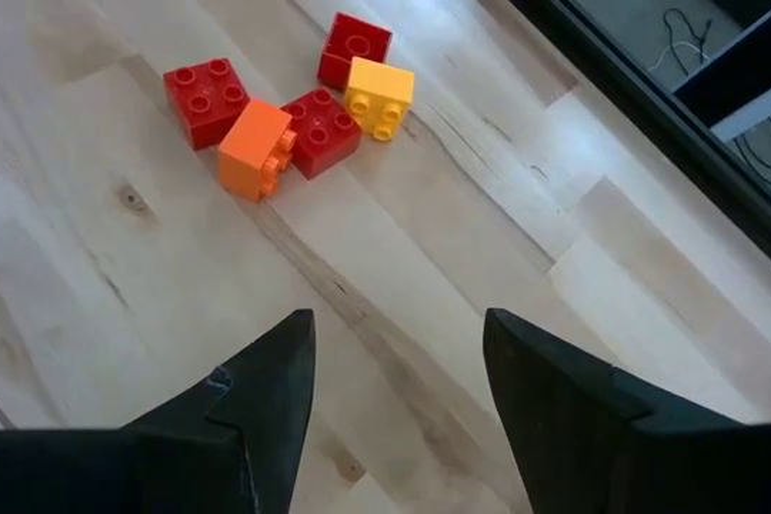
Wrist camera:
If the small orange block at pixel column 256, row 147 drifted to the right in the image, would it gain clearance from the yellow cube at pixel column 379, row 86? no
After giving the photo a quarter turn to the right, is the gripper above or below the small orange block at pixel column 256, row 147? below
